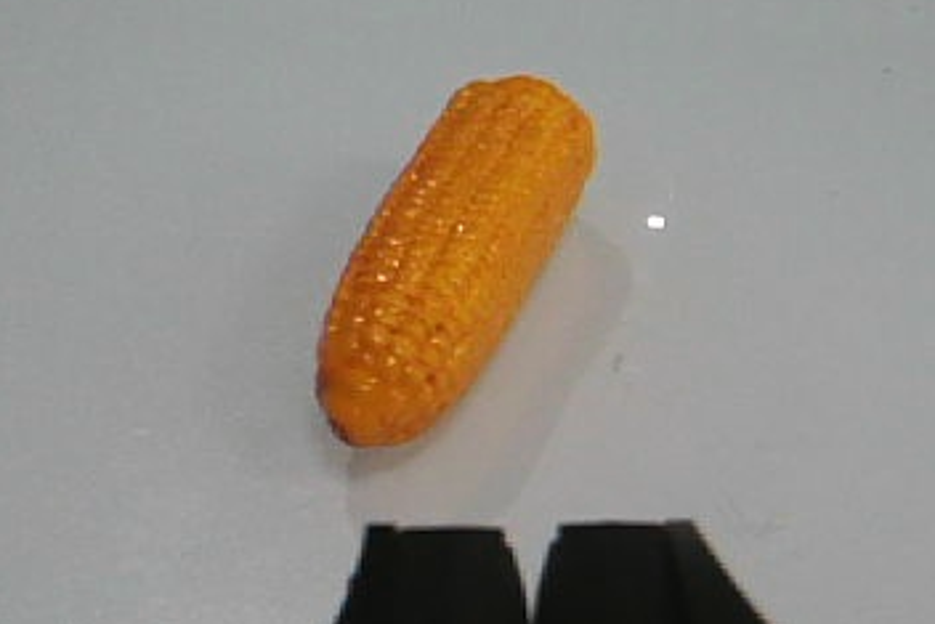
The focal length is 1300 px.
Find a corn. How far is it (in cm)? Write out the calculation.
Pixel: (442, 272)
Endpoints: (371, 218), (521, 304)
Size in pixels = √((521 − 371)² + (304 − 218)²) = 173 px
Actual size ≈ 4.5 cm
Depth = focal length × actual size ÷ size in pixels = 1300 × 4.5 ÷ 173 = 33.8 cm
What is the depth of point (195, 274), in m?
0.382
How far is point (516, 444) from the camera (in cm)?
32.8
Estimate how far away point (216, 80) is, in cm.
47.0
